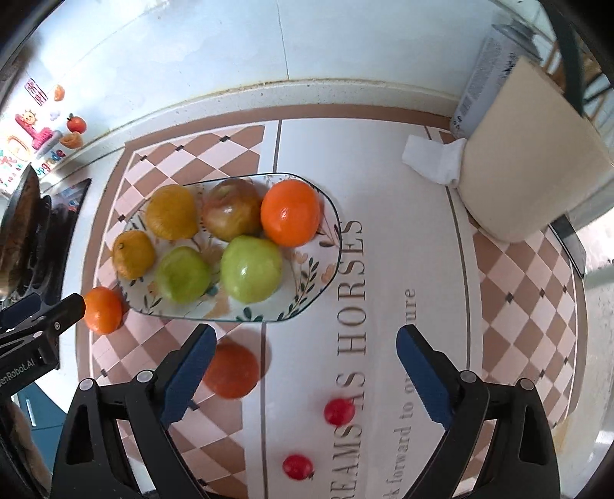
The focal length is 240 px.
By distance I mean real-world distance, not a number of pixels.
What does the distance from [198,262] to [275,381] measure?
136 mm

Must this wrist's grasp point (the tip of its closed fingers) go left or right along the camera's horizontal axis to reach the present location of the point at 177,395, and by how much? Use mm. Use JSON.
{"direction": "left", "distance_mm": 49}

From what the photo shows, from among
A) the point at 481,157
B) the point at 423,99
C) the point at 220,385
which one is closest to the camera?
the point at 220,385

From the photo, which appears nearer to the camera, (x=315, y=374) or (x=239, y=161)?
(x=315, y=374)

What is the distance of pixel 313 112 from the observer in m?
0.303

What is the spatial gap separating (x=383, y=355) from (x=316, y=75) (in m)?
0.369

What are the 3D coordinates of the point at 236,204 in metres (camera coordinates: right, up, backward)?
(-0.060, 0.049, -0.197)

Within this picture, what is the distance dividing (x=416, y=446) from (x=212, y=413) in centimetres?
22.5

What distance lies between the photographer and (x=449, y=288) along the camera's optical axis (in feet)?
0.732

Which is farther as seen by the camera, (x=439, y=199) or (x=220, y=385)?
(x=439, y=199)

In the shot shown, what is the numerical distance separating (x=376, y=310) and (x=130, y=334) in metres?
0.297

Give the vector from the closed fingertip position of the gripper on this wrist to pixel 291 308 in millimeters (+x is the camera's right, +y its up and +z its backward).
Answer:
(-13, -5, -78)

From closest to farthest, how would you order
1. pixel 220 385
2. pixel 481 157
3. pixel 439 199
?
pixel 220 385 < pixel 481 157 < pixel 439 199

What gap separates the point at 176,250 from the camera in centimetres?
20.2

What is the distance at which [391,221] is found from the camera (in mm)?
249

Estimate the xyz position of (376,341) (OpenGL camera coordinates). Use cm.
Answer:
(6.9, -7.8, -21.5)

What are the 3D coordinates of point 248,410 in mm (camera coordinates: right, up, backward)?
(-59, -153, -203)

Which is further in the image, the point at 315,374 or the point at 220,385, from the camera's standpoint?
the point at 315,374

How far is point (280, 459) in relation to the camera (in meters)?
0.185

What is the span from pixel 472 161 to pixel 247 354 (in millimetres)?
313

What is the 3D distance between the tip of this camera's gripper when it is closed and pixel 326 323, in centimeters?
10.0

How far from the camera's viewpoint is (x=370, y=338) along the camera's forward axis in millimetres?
217

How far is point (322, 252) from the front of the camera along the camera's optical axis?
22.6 centimetres

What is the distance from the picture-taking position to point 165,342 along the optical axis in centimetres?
22.8

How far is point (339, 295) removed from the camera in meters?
0.231

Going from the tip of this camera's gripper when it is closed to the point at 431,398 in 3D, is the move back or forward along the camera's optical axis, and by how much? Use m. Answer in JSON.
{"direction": "back", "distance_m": 0.058}

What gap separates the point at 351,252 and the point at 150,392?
215 millimetres
